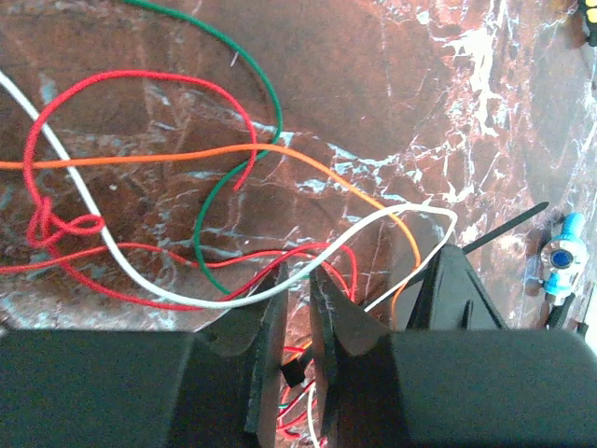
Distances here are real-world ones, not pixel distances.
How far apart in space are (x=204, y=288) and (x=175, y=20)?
99mm

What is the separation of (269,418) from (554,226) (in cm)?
45.1

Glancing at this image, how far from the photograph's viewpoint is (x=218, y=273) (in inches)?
6.01

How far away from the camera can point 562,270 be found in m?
0.38

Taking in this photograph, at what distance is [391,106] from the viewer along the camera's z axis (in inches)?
7.68

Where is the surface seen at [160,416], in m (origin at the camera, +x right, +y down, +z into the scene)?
(-0.012, 0.016, 0.030)

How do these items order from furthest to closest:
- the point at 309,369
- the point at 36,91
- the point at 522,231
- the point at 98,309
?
the point at 522,231, the point at 309,369, the point at 98,309, the point at 36,91

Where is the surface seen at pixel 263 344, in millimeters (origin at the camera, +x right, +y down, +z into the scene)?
(-7, 24, 75)

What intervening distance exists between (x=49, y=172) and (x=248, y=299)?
7.1 centimetres

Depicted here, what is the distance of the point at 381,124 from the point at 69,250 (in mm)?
154

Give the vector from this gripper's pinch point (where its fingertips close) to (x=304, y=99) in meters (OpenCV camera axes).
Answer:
(0.008, -0.073, 0.009)

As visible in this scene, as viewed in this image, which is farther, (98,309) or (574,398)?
(98,309)

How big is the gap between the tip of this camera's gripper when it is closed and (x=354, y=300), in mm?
80

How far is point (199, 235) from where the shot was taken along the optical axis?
143 mm

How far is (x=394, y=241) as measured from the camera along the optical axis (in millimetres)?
225

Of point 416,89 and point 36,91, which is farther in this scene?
point 416,89

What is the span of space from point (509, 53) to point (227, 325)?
11.21 inches

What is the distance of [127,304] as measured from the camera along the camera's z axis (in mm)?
132

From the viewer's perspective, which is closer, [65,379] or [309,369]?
[65,379]

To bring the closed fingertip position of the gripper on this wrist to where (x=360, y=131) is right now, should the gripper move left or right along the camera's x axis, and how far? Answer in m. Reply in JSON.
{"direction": "right", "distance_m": 0.037}

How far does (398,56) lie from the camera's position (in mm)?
190

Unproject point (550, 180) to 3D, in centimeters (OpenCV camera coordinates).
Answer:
(25.9, -4.6, 37.3)

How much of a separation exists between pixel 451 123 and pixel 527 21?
0.11 m

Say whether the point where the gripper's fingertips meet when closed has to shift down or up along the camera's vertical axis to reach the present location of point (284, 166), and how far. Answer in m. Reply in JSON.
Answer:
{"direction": "up", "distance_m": 0.044}

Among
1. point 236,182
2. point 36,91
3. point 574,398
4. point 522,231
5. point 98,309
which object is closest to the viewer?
point 574,398

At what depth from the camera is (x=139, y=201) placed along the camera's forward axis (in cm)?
12.6

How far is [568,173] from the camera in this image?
1.321 ft
